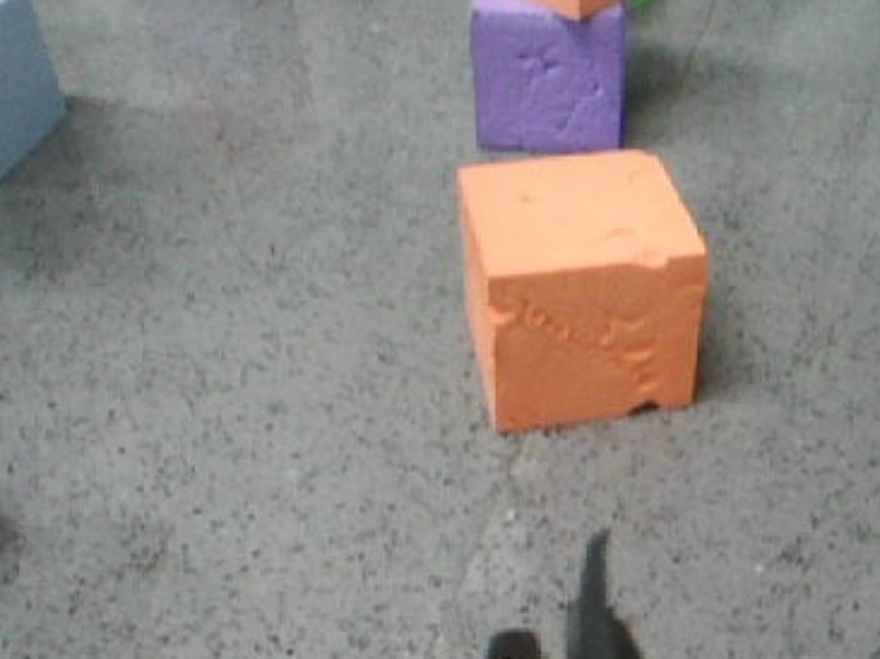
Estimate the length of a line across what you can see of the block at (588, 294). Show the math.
Actual size: about 8.0 cm
Endpoints: (572, 158), (603, 416)
Size in the image = sqrt((603 - 572)^2 + (416 - 158)^2) = 260 px
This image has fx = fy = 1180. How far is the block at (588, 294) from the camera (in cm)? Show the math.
Depth = focal length * actual size / size in the image = 1180 * 8.0 / 260 = 36.3 cm
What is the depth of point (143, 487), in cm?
34.6
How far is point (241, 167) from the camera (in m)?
0.483
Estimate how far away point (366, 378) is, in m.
0.381
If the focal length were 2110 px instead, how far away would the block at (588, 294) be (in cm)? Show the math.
Depth = focal length * actual size / size in the image = 2110 * 8.0 / 260 = 64.9 cm
